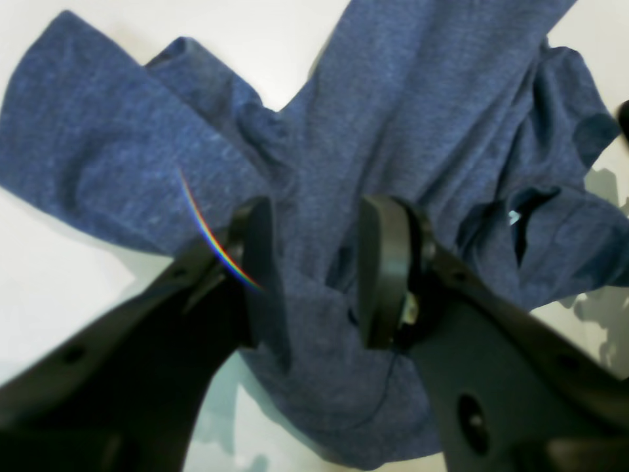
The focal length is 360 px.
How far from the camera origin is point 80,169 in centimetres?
13.8

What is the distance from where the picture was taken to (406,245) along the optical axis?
3.39 inches

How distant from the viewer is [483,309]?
70mm

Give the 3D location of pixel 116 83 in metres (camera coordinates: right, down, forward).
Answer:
(-0.070, -0.054, 0.129)

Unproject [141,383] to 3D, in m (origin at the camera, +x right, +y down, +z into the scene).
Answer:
(-0.032, 0.027, 0.067)

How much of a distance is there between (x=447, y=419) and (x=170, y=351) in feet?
0.213

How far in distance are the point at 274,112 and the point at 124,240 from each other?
0.097 metres

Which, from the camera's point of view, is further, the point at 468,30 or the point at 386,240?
the point at 468,30

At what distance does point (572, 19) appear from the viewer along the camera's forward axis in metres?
0.302

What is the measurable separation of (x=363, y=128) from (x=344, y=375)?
0.135m

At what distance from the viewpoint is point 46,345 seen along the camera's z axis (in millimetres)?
153

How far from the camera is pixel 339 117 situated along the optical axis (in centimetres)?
19.9

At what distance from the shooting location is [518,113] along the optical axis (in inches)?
9.54

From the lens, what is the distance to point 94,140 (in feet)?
0.444

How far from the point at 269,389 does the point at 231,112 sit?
13.4 centimetres

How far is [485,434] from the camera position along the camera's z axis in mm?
69

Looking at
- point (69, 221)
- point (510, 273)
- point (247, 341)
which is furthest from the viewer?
point (510, 273)

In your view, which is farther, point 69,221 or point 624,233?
point 624,233

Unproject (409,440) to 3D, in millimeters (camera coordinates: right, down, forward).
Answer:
(54, 117, 199)

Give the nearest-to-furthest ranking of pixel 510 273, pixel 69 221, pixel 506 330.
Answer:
pixel 506 330 → pixel 69 221 → pixel 510 273

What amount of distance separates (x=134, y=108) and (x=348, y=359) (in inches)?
5.80

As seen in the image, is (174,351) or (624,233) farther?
(624,233)

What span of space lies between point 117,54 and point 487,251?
8.22 inches
